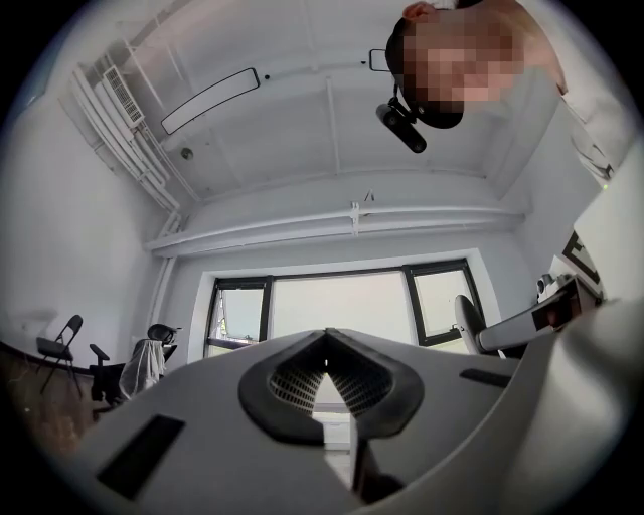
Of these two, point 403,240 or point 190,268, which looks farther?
point 190,268

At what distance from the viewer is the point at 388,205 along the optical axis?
1158mm

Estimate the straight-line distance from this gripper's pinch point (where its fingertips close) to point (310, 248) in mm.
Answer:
1556

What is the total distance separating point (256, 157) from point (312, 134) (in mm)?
862

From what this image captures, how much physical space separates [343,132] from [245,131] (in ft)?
4.19

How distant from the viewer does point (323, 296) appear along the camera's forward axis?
173.6 centimetres

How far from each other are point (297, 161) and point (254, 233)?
50.55 inches

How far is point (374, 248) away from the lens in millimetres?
1539

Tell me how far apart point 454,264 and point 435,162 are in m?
1.58

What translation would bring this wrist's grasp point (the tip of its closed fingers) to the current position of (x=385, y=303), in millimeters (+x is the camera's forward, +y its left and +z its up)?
(1481, -687, -472)

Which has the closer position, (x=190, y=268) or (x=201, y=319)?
(x=201, y=319)

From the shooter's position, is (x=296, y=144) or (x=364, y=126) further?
(x=296, y=144)

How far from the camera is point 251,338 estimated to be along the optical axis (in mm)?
1789

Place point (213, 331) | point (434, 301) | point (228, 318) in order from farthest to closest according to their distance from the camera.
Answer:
point (228, 318), point (213, 331), point (434, 301)

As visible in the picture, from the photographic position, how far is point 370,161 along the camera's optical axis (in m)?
1.92

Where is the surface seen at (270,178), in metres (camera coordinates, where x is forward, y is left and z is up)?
(2.160, 0.836, 1.222)

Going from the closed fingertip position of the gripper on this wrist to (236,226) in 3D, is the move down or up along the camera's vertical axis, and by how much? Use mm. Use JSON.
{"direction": "up", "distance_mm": 329}

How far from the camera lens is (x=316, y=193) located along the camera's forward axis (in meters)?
1.89

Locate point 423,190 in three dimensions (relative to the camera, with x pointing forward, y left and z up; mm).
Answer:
(1706, -1309, 868)

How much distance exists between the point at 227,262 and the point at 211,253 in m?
0.36

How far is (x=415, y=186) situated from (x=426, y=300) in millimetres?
1455

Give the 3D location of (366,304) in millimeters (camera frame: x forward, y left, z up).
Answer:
(1620, -481, -536)

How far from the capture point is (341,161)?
1944 mm

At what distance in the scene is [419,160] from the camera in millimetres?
1837

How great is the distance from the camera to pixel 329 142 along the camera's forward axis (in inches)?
67.95

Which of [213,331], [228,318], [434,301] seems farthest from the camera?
[228,318]

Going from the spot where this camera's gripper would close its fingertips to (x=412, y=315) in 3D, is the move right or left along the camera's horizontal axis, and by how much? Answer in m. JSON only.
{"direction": "right", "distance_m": 0.941}
